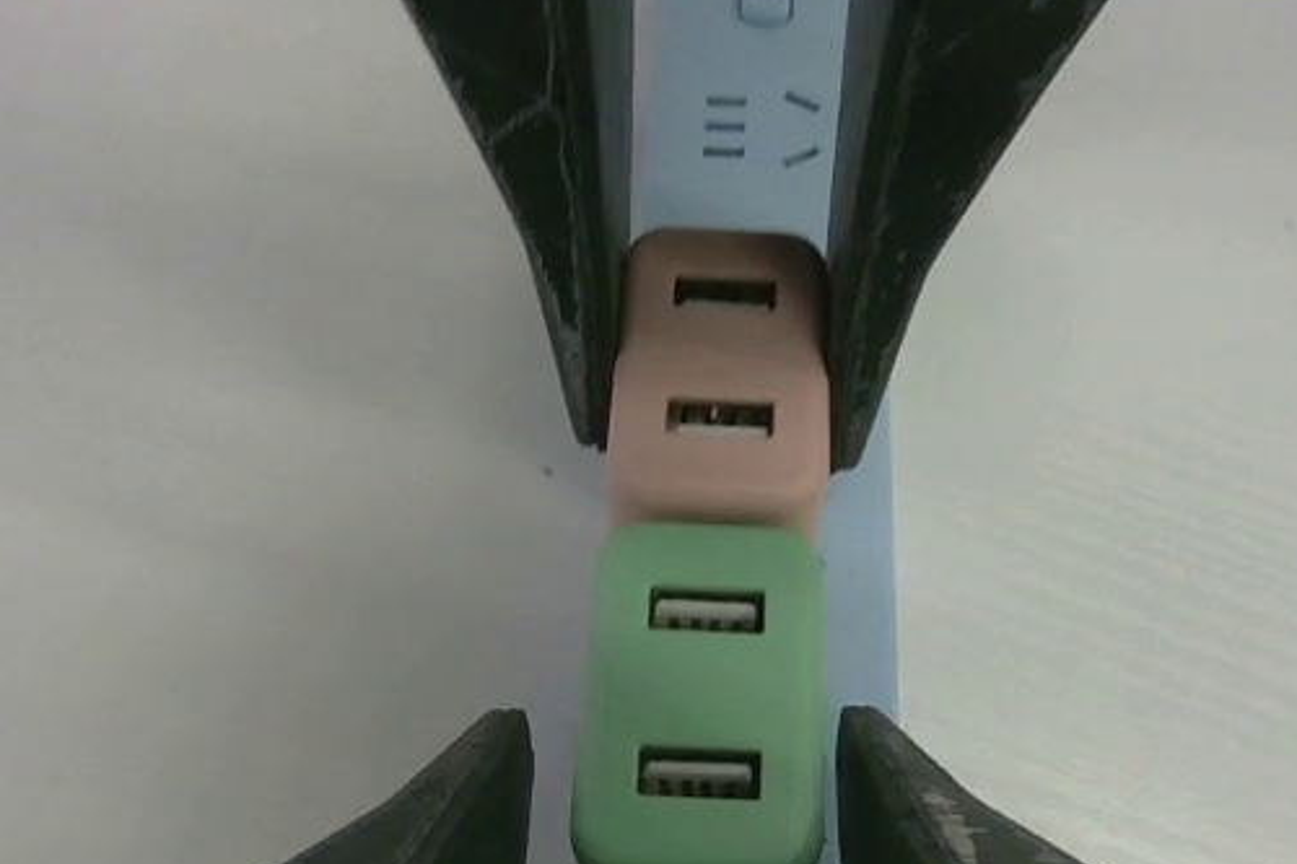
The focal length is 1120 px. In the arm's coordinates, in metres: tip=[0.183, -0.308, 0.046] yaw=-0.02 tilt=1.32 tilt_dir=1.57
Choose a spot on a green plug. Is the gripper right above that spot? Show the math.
Green plug: pixel (701, 732)
Going straight down, the gripper lands at: (685, 732)
Offset right in the image: about 0.003 m
Offset up in the image: about -0.011 m
Image right, in the arm's axes = (cos(yaw), sin(yaw)) = (cos(-0.02), sin(-0.02)) = (1.000, -0.020)
Image up, in the arm's axes = (-sin(yaw), cos(yaw)) = (0.020, 1.000)
Move = offset right * image right + offset up * image up = 0.003 * (1.000, -0.020) + (-0.011) * (0.020, 1.000) = (0.003, -0.011) m
New position = tip + move = (0.183, -0.308) + (0.003, -0.011) = (0.186, -0.319) m
Length of the move = sqrt(0.003^2 + (-0.011)^2) = 0.011 m
Lined up (within 0.02 m)? 0.011 < 0.02, so yes
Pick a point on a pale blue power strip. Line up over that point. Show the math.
Pale blue power strip: pixel (740, 29)
Going straight down, the gripper lands at: (685, 732)
Offset right in the image: about 0.010 m
Offset up in the image: about 0.139 m
Image right, in the arm's axes = (cos(yaw), sin(yaw)) = (cos(-0.02), sin(-0.02)) = (1.000, -0.020)
Image up, in the arm's axes = (-sin(yaw), cos(yaw)) = (0.020, 1.000)
Move = offset right * image right + offset up * image up = 0.010 * (1.000, -0.020) + 0.139 * (0.020, 1.000) = (0.013, 0.139) m
New position = tip + move = (0.183, -0.308) + (0.013, 0.139) = (0.196, -0.169) m
Length of the move = sqrt(0.013^2 + 0.139^2) = 0.140 m
Lined up already (within 0.02 m)? 0.140 >= 0.02, so no
